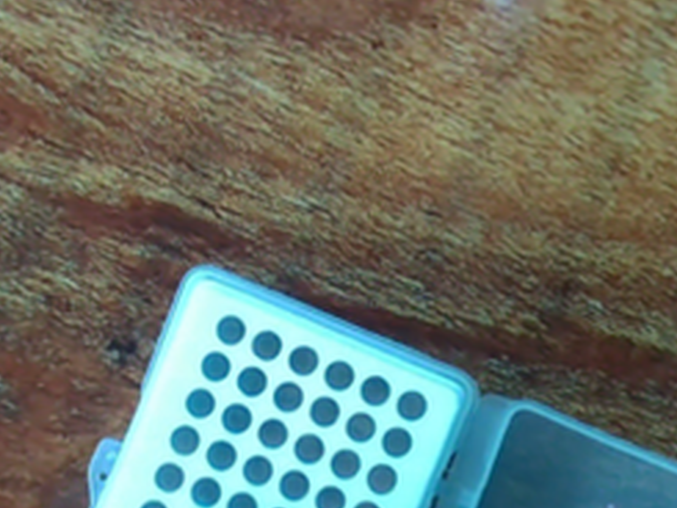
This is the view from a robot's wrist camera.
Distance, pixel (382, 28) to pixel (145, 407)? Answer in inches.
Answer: 5.7 inches
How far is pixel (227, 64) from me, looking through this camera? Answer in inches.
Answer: 15.5 inches
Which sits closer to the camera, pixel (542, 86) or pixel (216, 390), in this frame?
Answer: Pixel (216, 390)
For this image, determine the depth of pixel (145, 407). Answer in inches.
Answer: 13.1 inches
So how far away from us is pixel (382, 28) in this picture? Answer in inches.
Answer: 15.6 inches
